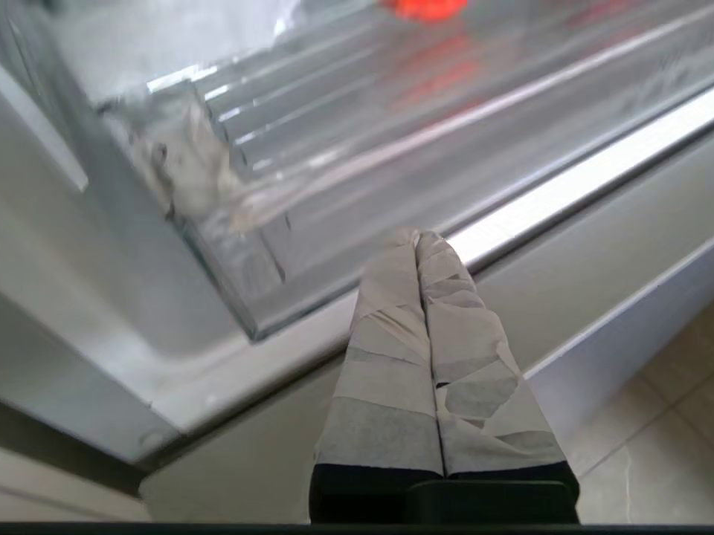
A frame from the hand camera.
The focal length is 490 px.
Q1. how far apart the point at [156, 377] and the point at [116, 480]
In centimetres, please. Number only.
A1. 6.8

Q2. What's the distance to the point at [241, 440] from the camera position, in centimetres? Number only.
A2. 24.3

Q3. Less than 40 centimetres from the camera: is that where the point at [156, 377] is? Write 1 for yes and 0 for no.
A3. 1

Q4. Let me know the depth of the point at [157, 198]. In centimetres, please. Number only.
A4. 20.4

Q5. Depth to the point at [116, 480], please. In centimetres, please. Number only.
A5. 24.5

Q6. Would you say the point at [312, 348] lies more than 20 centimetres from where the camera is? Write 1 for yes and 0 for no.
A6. 1

